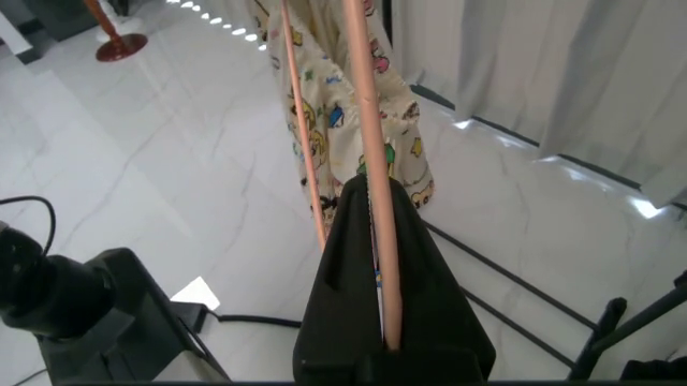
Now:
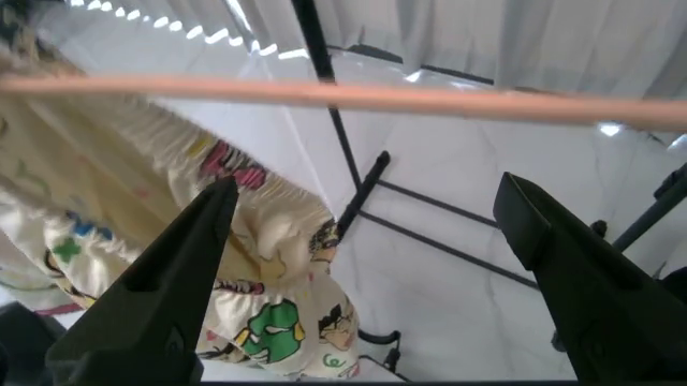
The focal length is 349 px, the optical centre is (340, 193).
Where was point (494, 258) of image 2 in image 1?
[509, 312]
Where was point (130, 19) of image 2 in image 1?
[212, 23]
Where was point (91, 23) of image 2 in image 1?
[179, 20]
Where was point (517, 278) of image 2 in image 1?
[529, 335]
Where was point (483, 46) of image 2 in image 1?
[535, 110]
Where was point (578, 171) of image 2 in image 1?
[607, 246]
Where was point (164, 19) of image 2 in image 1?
[242, 30]
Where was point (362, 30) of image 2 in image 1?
[422, 73]
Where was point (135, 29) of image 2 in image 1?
[215, 33]
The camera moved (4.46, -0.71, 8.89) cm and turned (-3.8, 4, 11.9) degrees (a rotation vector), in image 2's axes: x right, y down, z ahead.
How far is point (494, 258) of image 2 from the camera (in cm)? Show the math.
Match in image 1: (509, 312)
Lens distortion: small
With the camera's turn undone = (509, 312) rotated by (3.8, -4, -11.9) degrees = (495, 251)
Shift in y = 251 − 258 = -7 px, too small to triangulate
Depth by eye ≈ 106.0 cm
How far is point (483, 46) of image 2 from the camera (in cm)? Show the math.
Match in image 1: (535, 110)
Lens distortion: small
With the camera's turn undone = (535, 110) rotated by (3.8, -4, -11.9) degrees = (485, 53)
Shift in y = 53 − 46 = 7 px, too small to triangulate
Depth by eye ≈ 134.0 cm
